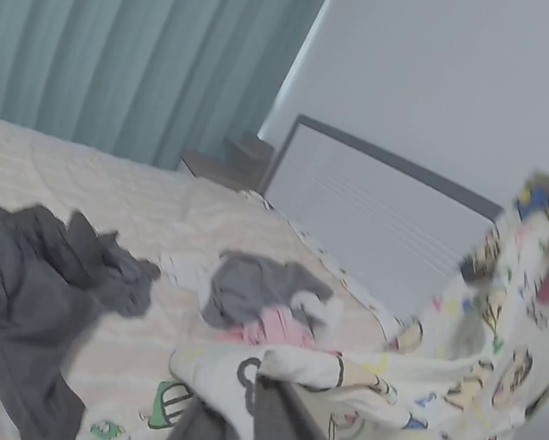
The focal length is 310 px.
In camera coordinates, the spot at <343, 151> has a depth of 114.0 cm.
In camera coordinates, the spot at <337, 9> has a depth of 136.5 cm.
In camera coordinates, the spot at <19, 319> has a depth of 28.0 cm.
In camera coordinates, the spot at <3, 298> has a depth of 27.6 cm.
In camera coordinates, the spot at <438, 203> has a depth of 80.9 cm.
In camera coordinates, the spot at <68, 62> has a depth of 105.8 cm.
